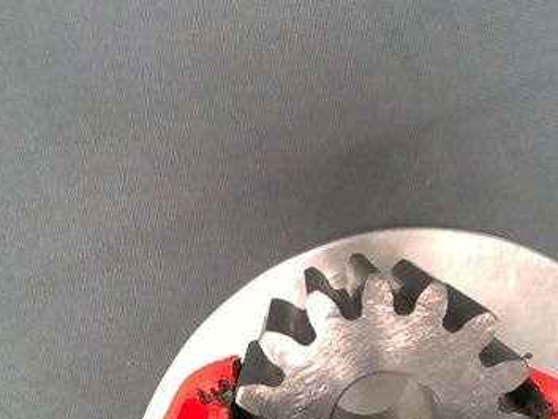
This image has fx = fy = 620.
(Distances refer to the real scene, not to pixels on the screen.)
**Tell me how far it is between point (108, 86) and point (484, 29).**
0.092 meters.

**Compute the depth of point (106, 381) in camera coordinates.**
0.148 meters.

**distance camera point (29, 52)**
0.146 meters.

**Distance between point (29, 52) and point (539, 177) please**
0.127 meters.

**camera to point (484, 29) distance pls**
0.152 meters.

**Seen from the camera, which is farther off, point (490, 366) or point (539, 177)?**
Point (539, 177).

**Quick one: depth of point (533, 318)?**
0.151 meters.

